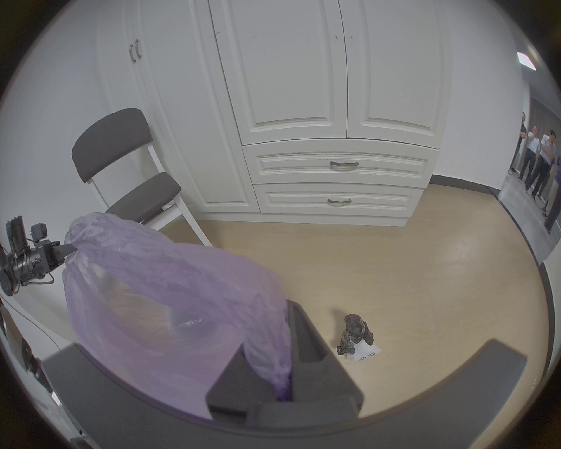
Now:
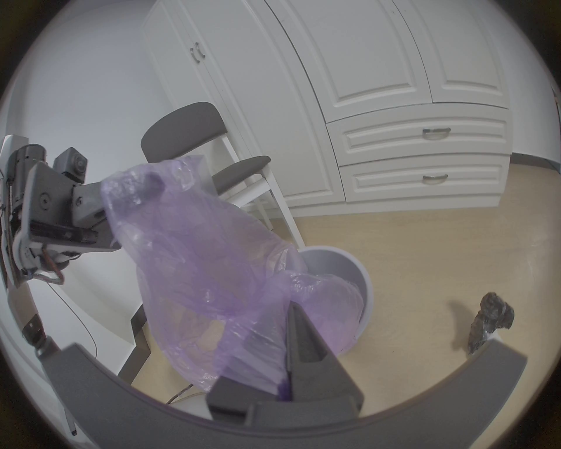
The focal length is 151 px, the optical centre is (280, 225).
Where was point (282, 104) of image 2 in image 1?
[205, 121]
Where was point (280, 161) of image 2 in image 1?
[203, 172]
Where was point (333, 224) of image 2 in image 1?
[249, 231]
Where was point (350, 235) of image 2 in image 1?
[260, 243]
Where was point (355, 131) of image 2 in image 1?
[267, 156]
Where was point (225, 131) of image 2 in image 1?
[151, 140]
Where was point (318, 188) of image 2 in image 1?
[236, 199]
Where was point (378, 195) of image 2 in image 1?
[288, 210]
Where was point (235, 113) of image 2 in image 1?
[162, 121]
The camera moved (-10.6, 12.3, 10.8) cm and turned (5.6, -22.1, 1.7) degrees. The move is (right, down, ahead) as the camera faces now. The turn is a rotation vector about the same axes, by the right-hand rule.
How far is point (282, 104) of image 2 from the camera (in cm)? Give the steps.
Match in image 1: (205, 121)
Lens distortion: too large to triangulate
Depth by eye ≈ 50.5 cm
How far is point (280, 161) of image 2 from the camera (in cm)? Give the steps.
Match in image 1: (203, 172)
Lens distortion: too large to triangulate
Depth by eye ≈ 69.4 cm
